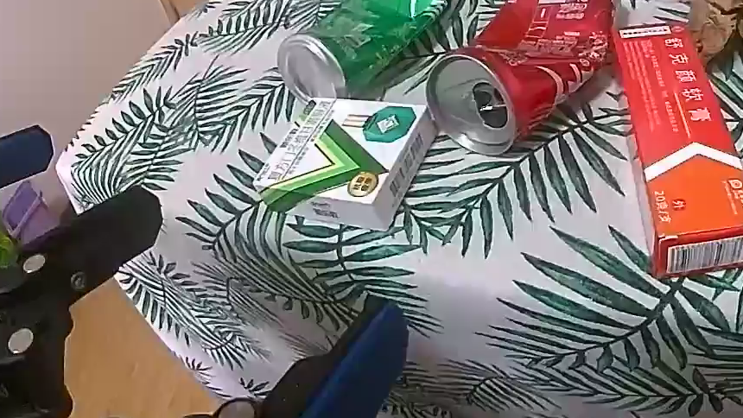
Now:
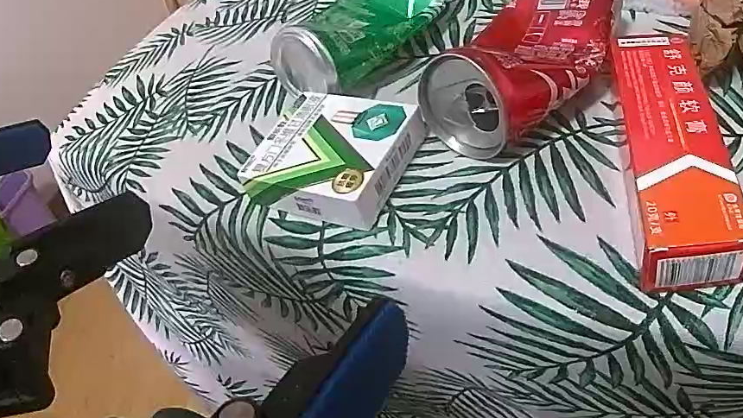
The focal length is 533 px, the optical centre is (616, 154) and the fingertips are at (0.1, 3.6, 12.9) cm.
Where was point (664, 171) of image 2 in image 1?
[671, 161]
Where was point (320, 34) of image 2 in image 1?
[326, 41]
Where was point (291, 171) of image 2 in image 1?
[306, 177]
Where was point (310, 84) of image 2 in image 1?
[318, 89]
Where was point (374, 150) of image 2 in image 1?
[387, 152]
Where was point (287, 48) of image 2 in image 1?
[294, 56]
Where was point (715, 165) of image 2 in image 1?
[720, 152]
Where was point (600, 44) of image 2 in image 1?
[602, 36]
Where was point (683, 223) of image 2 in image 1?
[691, 210]
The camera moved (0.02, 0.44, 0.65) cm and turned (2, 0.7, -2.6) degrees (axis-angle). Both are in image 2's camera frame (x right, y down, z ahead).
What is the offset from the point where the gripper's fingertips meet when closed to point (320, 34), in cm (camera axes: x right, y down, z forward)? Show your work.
Match in image 1: (326, 41)
Lens distortion: large, but it mostly cancels out here
Corrected for the turn = (326, 41) rotated by (-2, -0.7, 2.6) degrees = (325, 46)
Shift in y = 46 − 34 = 12 px
Pixels from centre = 46 − 154 = -108 px
Depth = (focal length × move down − pixels from centre × move ahead) ÷ shift = (533 × 0.44 − (-108) × 0.65) ÷ 12 = (234.52 − (-70.2)) ÷ 12 = 304.72 ÷ 12 = 25.4 cm
Right of the camera ≈ -16.2 cm
Down from the camera ≈ -6.6 cm
Offset = (right, down, depth) − fingertips = (-16.2, -6.6, 25.4) − (0.1, 3.6, 12.9) = (-16.3, -10.2, 12.5) cm
If I closed now, would that point be between the fingertips? no
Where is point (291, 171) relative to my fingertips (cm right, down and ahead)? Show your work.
Match in image 1: (306, 177)
Lens distortion: too large to triangulate
Estimated depth ≈ 21.7 cm
Right of the camera ≈ -15.2 cm
Down from the camera ≈ 0.8 cm
Offset = (right, down, depth) − fingertips = (-15.2, 0.8, 21.7) − (0.1, 3.6, 12.9) = (-15.3, -2.8, 8.8) cm
If I closed now, would that point be between the fingertips? no
